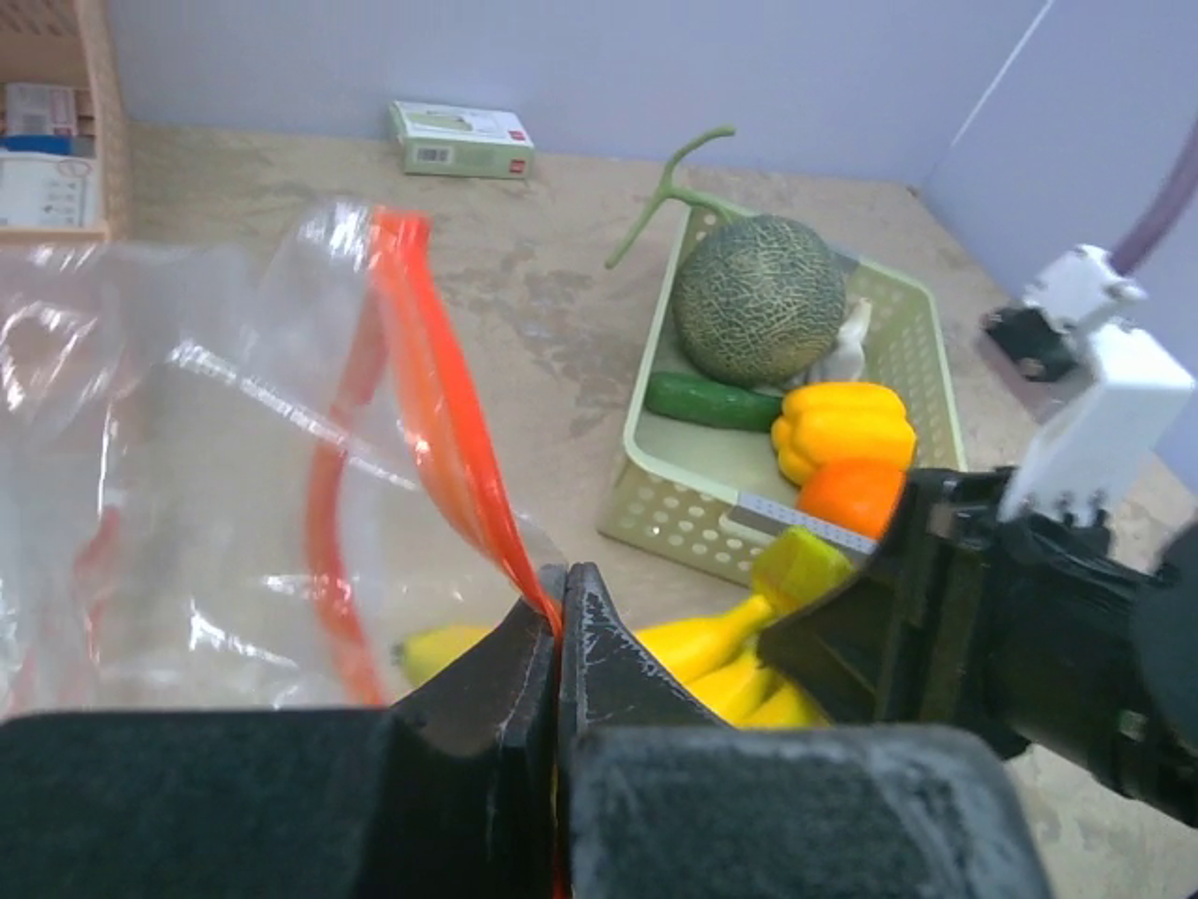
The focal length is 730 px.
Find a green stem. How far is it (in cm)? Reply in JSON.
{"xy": [667, 191], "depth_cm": 53.5}
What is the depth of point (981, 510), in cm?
21.6
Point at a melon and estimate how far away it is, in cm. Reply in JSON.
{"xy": [759, 289], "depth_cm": 46.0}
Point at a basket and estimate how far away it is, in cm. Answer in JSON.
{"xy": [57, 42], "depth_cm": 49.0}
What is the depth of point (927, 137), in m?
0.863
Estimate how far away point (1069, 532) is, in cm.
21.8
